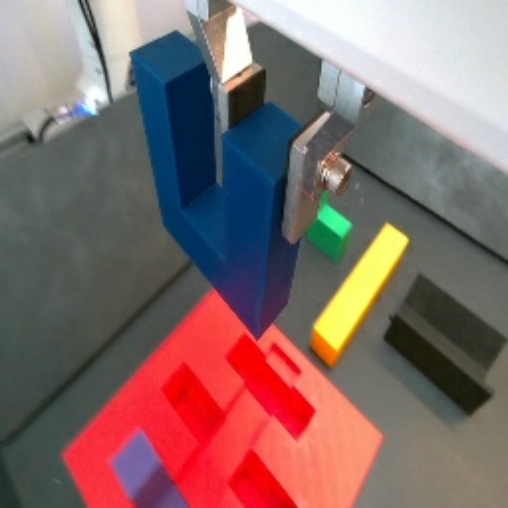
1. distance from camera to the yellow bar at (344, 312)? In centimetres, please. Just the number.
40.9
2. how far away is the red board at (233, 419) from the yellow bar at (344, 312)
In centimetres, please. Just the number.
17.9
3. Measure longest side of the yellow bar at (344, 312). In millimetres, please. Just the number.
200
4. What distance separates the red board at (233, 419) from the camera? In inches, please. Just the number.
13.1
